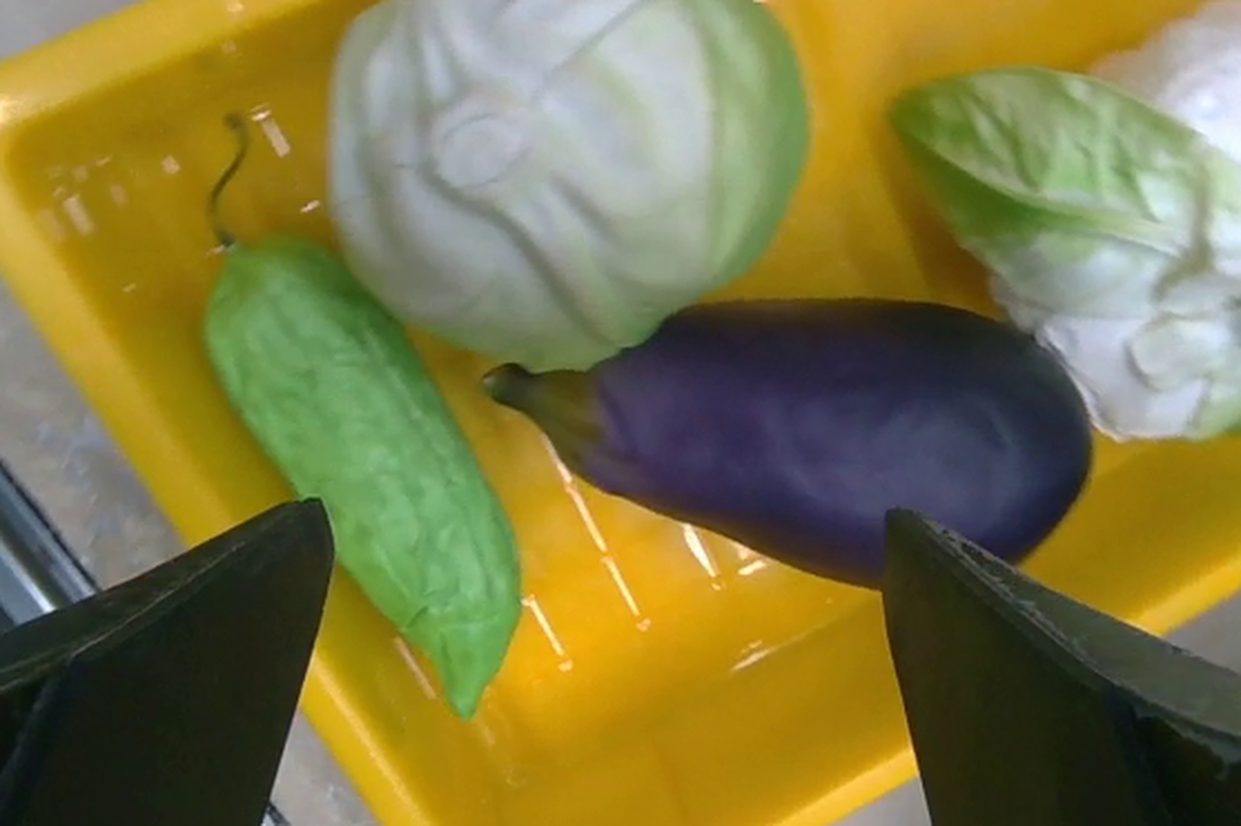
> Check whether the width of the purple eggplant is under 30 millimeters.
No.
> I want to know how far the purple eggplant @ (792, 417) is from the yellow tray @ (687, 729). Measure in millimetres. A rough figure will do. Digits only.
118
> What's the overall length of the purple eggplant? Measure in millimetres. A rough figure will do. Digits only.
132
